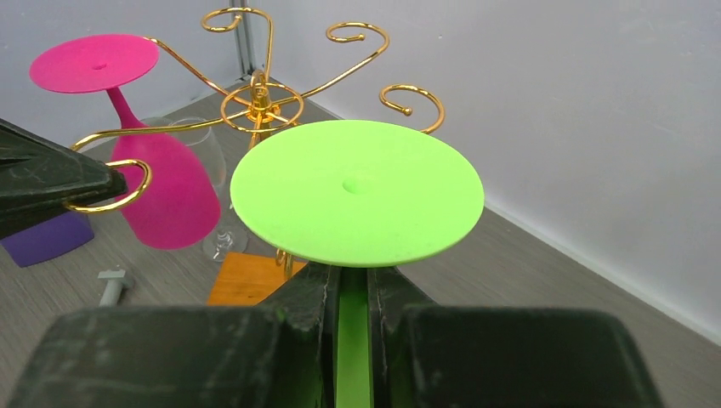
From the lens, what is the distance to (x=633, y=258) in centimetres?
56.8

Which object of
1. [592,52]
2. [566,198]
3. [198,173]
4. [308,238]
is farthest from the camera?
[566,198]

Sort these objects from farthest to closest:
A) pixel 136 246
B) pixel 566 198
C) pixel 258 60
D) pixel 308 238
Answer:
pixel 258 60 → pixel 566 198 → pixel 136 246 → pixel 308 238

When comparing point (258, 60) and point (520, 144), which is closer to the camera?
point (520, 144)

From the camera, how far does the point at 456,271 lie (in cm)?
56.5

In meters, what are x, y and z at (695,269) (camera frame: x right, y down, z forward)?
(0.474, 0.091, 0.519)

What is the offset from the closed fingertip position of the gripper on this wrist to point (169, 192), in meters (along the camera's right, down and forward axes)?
(-0.158, -0.027, 0.156)

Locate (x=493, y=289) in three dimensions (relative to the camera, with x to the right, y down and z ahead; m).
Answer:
(0.197, 0.127, 0.551)

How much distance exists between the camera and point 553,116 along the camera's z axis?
0.53 metres

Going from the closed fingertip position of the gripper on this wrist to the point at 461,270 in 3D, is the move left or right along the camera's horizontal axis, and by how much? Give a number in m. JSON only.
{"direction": "right", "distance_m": 0.155}

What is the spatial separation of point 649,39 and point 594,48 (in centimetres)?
5.4

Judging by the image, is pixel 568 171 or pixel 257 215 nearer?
pixel 257 215

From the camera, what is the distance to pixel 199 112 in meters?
0.77

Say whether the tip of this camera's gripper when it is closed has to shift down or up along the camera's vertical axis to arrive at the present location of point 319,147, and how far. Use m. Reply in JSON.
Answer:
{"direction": "up", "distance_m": 0.037}

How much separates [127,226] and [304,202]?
1.894 feet

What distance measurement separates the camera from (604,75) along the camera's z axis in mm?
462

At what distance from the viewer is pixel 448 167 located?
0.12 meters

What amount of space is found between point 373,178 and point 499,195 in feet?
1.97

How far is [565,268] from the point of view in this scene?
59.0cm

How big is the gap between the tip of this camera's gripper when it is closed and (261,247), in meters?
0.44

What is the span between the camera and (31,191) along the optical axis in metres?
0.18

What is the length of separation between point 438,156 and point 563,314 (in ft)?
0.31

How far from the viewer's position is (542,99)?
0.53 metres

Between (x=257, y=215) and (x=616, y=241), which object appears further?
(x=616, y=241)

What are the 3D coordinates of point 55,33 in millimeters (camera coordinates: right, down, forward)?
(-508, -284, 603)

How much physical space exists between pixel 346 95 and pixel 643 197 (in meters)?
0.55

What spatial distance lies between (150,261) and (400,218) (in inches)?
21.15
